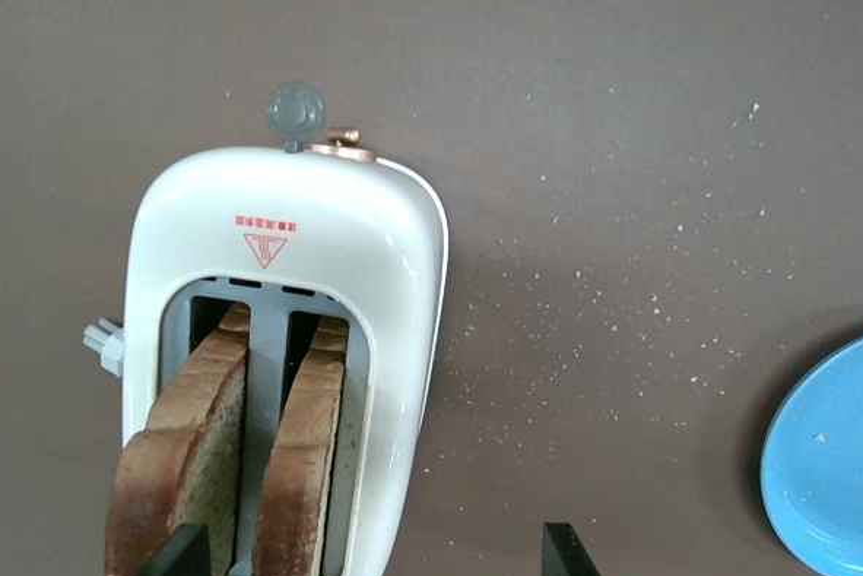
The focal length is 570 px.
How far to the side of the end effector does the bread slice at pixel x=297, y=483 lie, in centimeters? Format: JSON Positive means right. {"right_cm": -2.5}
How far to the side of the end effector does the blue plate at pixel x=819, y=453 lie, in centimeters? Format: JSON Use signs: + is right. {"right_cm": 29.1}
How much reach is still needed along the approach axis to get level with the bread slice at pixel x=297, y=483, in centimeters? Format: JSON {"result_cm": 1.0}
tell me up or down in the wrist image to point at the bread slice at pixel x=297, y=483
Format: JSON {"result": "up"}
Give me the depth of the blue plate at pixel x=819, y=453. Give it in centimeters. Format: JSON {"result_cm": 38.8}
